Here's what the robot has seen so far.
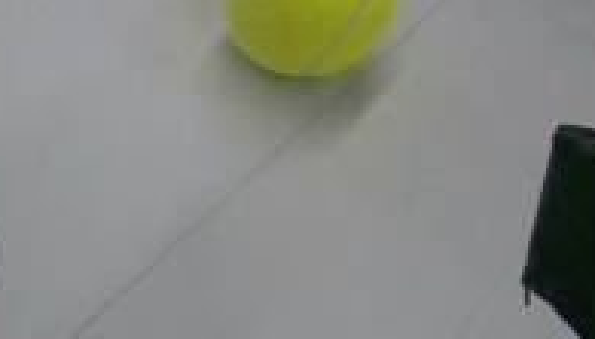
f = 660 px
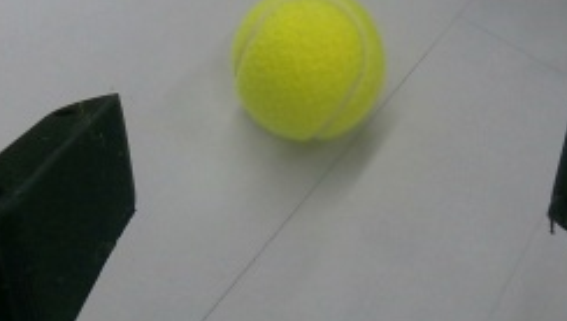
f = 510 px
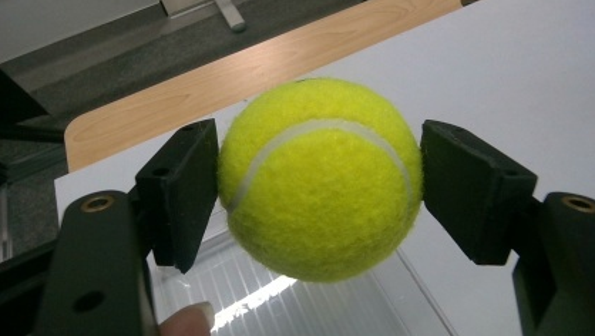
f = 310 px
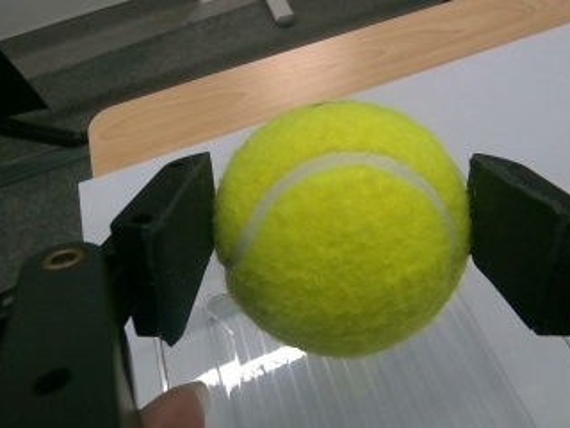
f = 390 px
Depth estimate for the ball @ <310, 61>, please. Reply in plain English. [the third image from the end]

The distance between the camera and the ball @ <310, 61> comes out to 194 mm.

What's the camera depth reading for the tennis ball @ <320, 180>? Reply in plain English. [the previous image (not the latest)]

Measured from the camera, the tennis ball @ <320, 180> is 70 mm away.

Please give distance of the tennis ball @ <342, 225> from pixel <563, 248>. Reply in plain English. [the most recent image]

The 3D distance between the tennis ball @ <342, 225> and pixel <563, 248> comes to 40 mm.

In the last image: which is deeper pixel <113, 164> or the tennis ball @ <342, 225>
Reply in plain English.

When pixel <113, 164> and the tennis ball @ <342, 225> are compared by camera distance, the farther is pixel <113, 164>.

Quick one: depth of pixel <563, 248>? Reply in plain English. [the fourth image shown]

The z-distance from the camera to pixel <563, 248> is 66 mm.

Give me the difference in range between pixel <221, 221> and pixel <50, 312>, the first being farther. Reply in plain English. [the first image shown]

Relative to the camera, pixel <221, 221> is deeper than pixel <50, 312> by 33 mm.

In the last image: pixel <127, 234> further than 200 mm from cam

Nope

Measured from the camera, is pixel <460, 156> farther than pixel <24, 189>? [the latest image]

Nope

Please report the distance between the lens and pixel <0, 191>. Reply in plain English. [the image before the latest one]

The z-distance from the camera to pixel <0, 191> is 1079 mm.

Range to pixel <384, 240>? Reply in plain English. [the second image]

The estimated depth of pixel <384, 240> from the camera is 218 mm.

